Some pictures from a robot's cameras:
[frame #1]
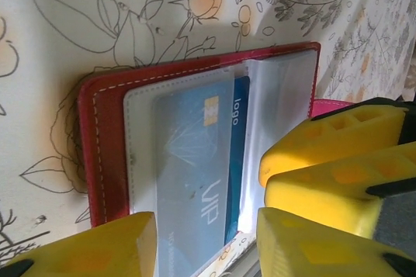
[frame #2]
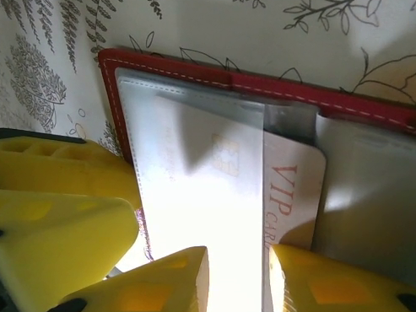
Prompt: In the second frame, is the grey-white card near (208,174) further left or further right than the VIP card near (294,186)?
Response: left

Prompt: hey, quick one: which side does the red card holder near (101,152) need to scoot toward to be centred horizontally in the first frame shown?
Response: right

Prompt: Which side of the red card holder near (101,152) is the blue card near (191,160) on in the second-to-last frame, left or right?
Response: right

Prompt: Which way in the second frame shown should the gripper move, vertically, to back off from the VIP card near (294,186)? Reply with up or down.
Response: down

